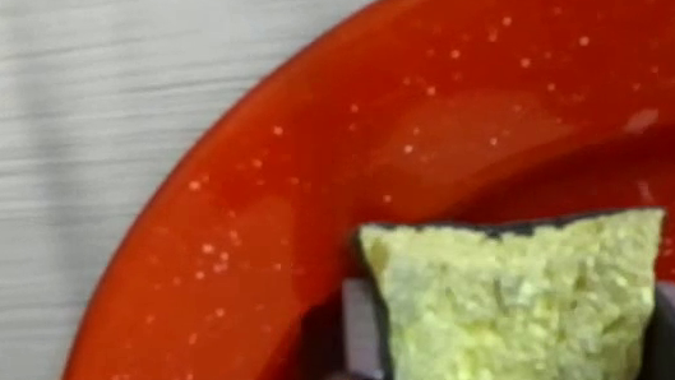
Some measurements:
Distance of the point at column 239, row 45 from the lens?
Roughly 17.4 cm.
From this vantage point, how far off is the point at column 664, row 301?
Roughly 15.7 cm.
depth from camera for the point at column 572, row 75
Roughly 14.9 cm.
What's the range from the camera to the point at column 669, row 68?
Roughly 14.7 cm.
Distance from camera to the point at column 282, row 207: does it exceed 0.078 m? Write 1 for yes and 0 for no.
1
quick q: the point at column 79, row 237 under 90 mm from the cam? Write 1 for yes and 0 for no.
0
